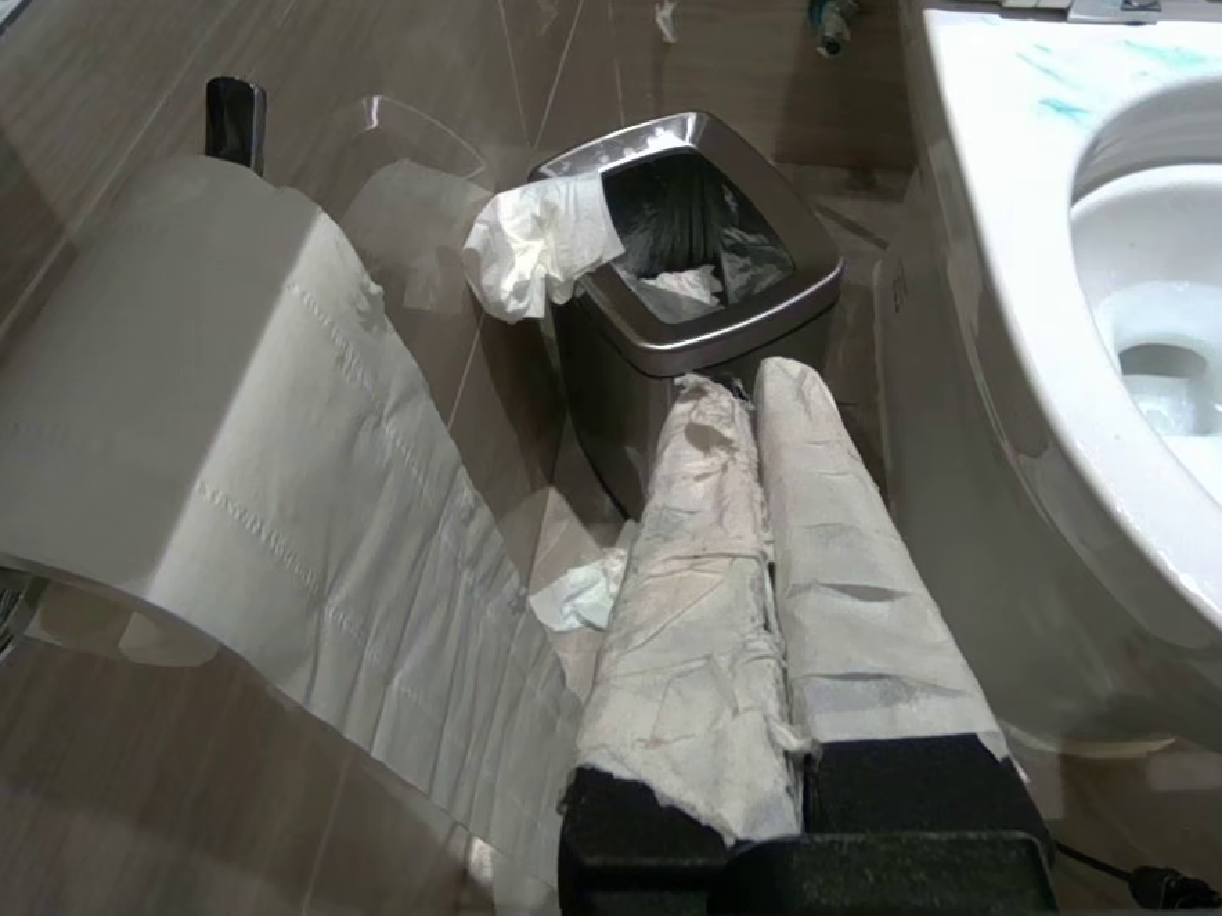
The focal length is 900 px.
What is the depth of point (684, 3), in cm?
97.2
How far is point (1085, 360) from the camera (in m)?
0.426
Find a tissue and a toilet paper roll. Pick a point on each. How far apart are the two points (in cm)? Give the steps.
Tissue: at (541, 241), depth: about 63.0 cm
Toilet paper roll: at (202, 465), depth: about 17.8 cm
Gap in the image plane: about 14.6 cm
Depth gap = 63.0 - 17.8 = 45.2 cm
Straight-line distance = sqrt(gap in the image plane^2 + depth gap^2) = sqrt(14.6^2 + 45.2^2) = 47.5 cm
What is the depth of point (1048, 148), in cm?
50.8
